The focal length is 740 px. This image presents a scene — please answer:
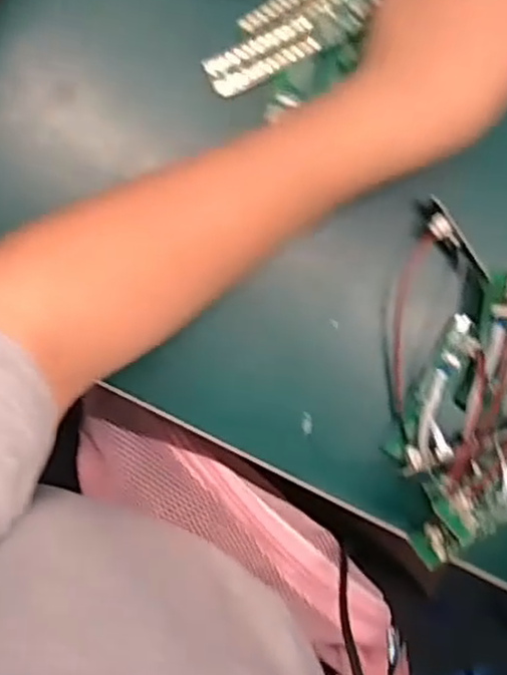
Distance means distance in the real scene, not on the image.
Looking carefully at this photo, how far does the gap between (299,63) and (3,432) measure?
25.2cm

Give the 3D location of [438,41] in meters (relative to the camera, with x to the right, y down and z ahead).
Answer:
(0.080, -0.127, 0.346)

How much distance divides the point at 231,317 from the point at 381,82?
14.7 cm

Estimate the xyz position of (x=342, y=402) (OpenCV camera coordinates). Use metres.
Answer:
(0.049, 0.039, 0.416)

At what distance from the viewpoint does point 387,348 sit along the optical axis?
41.1cm

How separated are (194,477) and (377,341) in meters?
0.132

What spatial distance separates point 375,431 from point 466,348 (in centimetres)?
6.6

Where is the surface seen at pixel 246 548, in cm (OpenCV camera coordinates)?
(-0.5, 12.9, 43.4)

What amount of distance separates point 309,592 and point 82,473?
16.1cm

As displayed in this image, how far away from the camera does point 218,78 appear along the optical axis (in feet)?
1.302

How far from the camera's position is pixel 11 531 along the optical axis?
0.863ft

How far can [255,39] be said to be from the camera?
15.45 inches

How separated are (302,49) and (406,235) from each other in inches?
4.29

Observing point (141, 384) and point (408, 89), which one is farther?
point (141, 384)

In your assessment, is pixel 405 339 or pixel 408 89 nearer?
pixel 408 89

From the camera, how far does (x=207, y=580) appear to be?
39.5 cm

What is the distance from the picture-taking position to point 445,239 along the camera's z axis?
406 millimetres

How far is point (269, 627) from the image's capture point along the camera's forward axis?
405 mm

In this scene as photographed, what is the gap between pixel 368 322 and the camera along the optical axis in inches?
16.29

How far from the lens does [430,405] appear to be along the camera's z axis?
396 millimetres
